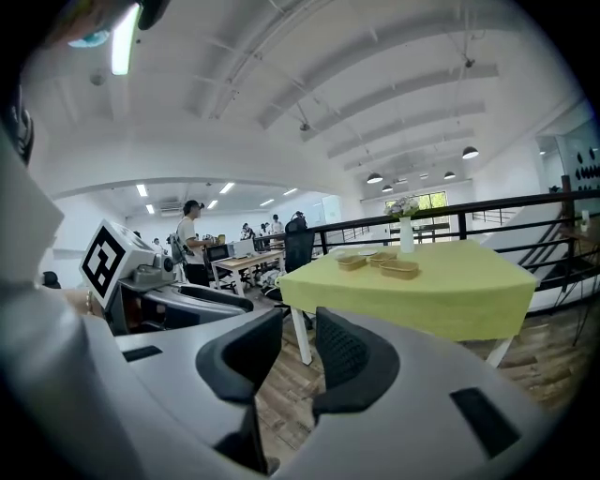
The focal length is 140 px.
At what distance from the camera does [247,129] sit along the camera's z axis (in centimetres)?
262.3

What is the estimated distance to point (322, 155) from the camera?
458.2cm

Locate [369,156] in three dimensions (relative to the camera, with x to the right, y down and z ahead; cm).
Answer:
(271.7, -306.0, 457.6)

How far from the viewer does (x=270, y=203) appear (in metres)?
5.79

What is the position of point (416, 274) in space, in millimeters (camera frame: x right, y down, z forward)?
(503, 158, 485)

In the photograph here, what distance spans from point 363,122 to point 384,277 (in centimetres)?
447.5

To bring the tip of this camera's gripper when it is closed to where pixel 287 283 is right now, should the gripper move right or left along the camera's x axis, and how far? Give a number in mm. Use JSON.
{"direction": "left", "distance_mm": 54}

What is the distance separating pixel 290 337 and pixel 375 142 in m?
5.60

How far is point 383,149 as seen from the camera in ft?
13.75

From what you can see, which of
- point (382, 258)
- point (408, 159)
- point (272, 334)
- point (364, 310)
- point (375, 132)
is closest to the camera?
point (272, 334)

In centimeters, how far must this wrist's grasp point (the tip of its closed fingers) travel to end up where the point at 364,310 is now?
55.7

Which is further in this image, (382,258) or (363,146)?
(363,146)

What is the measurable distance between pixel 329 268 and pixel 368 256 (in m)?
0.31

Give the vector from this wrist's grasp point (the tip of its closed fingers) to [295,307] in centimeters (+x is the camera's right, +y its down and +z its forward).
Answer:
(-0.5, 36.9, 68.2)

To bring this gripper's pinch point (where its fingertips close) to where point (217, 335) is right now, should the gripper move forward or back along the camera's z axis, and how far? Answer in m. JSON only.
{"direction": "back", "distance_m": 0.049}

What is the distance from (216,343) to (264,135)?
3.92m

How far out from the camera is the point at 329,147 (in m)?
4.36

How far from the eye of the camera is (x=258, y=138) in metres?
2.83

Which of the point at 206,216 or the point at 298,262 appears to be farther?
the point at 206,216

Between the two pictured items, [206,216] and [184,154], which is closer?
[184,154]

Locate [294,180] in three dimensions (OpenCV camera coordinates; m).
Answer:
(-0.081, -1.530, 3.663)

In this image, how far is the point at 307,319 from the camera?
52.85 inches

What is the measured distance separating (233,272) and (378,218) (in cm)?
163.2

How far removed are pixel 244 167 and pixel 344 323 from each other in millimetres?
3156

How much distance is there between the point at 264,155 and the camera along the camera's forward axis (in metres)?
2.98

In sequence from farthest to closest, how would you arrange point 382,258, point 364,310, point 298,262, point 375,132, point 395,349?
point 375,132, point 298,262, point 382,258, point 364,310, point 395,349

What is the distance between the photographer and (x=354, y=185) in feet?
19.81
